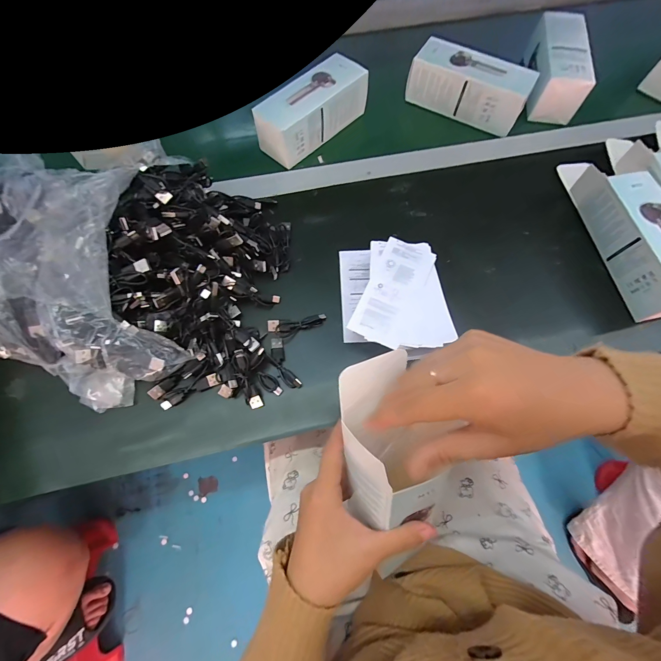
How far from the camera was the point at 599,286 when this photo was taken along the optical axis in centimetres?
38.8

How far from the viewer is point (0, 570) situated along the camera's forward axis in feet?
1.377

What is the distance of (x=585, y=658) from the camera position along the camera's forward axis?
0.640ft

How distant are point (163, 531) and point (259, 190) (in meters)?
1.011

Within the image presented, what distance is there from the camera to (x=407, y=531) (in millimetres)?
248

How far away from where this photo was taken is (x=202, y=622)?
0.860m

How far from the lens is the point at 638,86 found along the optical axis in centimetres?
50.3

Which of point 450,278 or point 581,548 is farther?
point 581,548

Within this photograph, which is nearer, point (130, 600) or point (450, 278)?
point (450, 278)

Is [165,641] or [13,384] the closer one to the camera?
[13,384]

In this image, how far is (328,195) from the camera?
424 millimetres

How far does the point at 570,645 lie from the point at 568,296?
0.320 m

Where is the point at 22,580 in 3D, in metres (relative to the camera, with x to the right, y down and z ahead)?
(-0.416, 0.338, 0.431)

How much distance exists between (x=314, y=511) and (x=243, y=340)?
174 mm

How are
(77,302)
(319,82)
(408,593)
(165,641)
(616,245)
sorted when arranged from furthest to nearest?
1. (165,641)
2. (319,82)
3. (616,245)
4. (408,593)
5. (77,302)

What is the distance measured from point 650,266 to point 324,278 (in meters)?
0.352

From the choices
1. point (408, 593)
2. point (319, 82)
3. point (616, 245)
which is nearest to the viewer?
point (408, 593)

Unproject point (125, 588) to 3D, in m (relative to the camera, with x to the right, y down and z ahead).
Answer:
(-0.565, 0.712, 0.878)

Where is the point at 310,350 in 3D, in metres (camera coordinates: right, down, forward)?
(-0.023, 0.023, 0.358)

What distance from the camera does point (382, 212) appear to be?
1.359ft

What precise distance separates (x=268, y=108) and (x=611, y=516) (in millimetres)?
1147

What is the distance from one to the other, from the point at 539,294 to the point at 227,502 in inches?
38.58

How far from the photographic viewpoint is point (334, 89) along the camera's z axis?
422 mm
